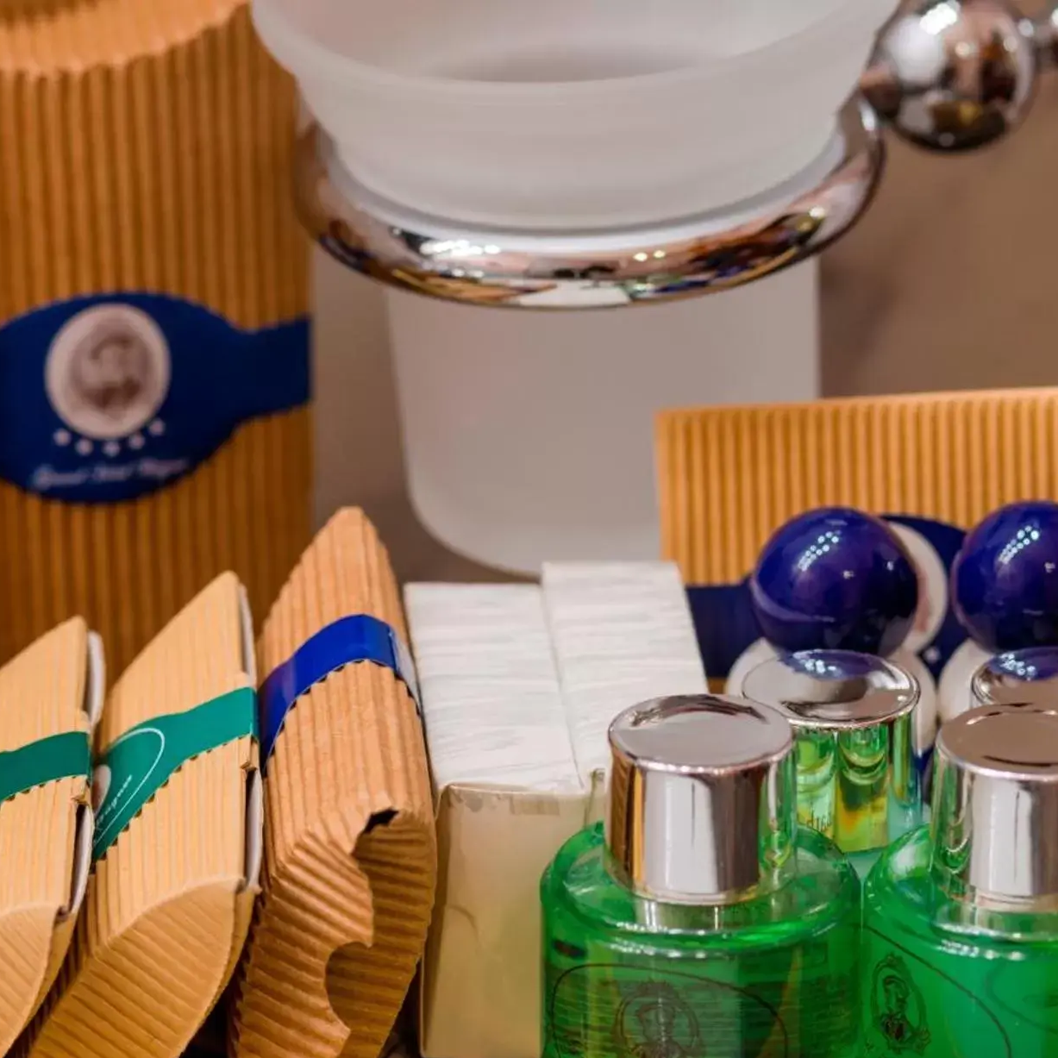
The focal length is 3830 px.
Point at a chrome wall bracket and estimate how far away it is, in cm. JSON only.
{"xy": [604, 252], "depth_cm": 61.2}
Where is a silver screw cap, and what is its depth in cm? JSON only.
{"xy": [698, 798], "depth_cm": 51.4}
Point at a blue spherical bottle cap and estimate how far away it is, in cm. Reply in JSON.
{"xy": [1036, 579], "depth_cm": 57.7}
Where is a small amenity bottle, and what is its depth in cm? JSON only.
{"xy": [701, 954], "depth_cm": 52.2}
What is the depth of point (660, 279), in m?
0.613
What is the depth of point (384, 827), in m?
0.531
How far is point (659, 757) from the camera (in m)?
0.514
